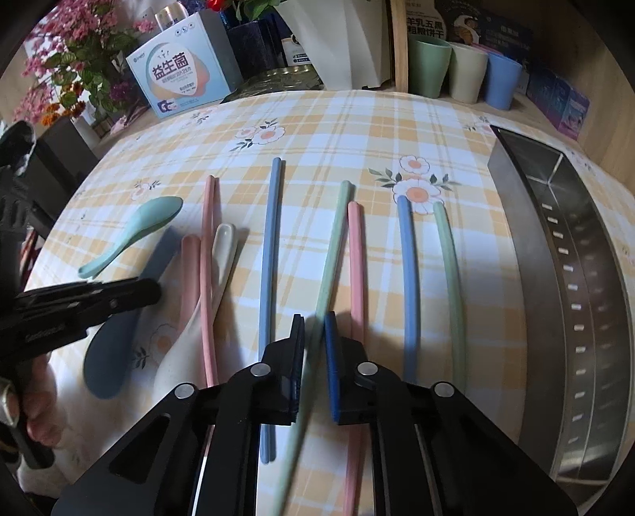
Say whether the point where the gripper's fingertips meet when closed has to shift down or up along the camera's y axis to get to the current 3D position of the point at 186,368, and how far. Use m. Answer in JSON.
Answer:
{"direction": "down", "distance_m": 0.020}

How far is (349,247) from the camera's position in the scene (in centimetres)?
14.9

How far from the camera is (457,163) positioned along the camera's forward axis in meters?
0.177

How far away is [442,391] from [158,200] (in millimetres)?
251

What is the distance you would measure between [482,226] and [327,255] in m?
0.113

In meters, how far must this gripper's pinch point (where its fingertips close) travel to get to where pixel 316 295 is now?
0.021

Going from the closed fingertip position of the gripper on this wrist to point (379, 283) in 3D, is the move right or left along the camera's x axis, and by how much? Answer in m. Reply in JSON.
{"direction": "right", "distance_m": 0.037}

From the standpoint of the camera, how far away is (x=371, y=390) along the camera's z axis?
0.233ft

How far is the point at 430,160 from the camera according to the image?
182 mm

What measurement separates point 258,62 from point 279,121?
392mm

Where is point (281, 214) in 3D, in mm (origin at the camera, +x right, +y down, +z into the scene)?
(-23, -36, 175)

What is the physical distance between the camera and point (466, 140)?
19.3cm

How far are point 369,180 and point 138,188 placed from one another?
28.5 cm

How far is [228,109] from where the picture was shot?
317 millimetres

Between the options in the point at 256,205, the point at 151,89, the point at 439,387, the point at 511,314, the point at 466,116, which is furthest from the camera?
the point at 151,89

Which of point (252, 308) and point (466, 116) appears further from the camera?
point (466, 116)

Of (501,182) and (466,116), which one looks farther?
(466,116)

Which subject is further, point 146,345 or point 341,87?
point 341,87

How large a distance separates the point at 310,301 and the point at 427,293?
6.6 cm

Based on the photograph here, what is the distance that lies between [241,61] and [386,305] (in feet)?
2.066

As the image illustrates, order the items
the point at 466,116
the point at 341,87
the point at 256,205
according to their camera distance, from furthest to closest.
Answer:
the point at 341,87 > the point at 466,116 > the point at 256,205

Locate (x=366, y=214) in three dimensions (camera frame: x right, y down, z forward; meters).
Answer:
(0.036, -0.034, 0.162)

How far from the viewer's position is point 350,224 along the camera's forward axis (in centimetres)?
15.5

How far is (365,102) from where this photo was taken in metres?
0.253

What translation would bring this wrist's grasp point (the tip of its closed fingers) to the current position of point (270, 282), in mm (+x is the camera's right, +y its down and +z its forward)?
(-27, -26, 16)

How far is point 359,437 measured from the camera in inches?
3.77

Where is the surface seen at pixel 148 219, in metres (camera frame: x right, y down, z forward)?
(-0.152, -0.041, 0.187)
